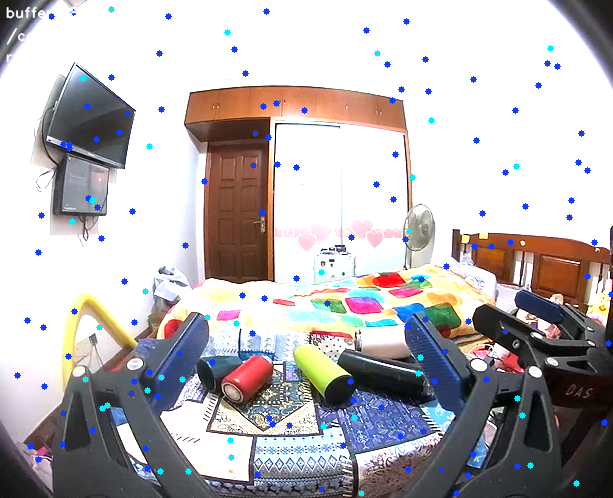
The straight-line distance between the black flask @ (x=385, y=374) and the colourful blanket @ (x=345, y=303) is 0.63 meters.
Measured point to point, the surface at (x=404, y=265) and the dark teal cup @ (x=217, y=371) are 2.04 meters apart.
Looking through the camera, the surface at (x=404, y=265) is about 2.10 meters away.
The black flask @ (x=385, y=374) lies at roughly 0.38 meters from the camera.
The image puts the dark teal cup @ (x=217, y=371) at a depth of 0.37 meters.
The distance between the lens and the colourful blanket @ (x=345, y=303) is 1.00 meters.
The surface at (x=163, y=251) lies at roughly 1.88 meters from the camera.
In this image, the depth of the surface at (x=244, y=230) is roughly 2.91 meters.
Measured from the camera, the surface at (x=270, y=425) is 0.30 meters away.
